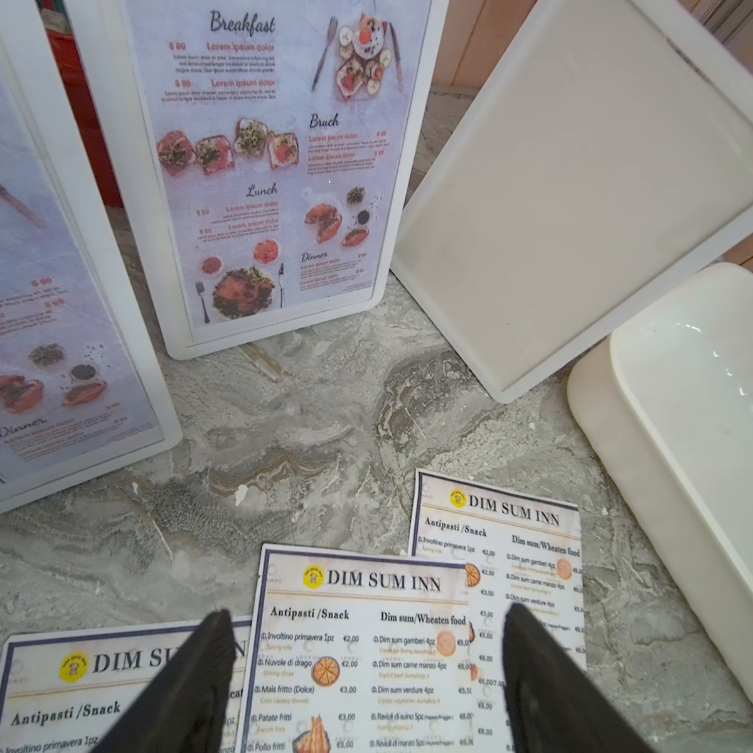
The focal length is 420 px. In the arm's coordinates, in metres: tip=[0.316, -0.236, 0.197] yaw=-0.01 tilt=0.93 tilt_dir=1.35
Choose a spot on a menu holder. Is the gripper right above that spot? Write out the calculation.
Menu holder: pixel (262, 105)
Where the gripper would land: (283, 604)
Error right in the picture ~ -0.041 m
Error up in the picture ~ 0.202 m
Picture right, in the arm's axes = (cos(yaw), sin(yaw)) = (cos(-0.01), sin(-0.01)) = (1.000, -0.010)
Picture up, in the arm's axes = (-sin(yaw), cos(yaw)) = (0.010, 1.000)
Move = error right * picture right + error up * picture up = -0.041 * (1.000, -0.010) + 0.202 * (0.010, 1.000) = (-0.039, 0.202) m
Target = tip + move = (0.316, -0.236) + (-0.039, 0.202) = (0.277, -0.034) m
Distance to move = sqrt((-0.039)**2 + 0.202**2) = 0.206 m
Lined up (within 0.02 m)? 0.206 >= 0.02, so no
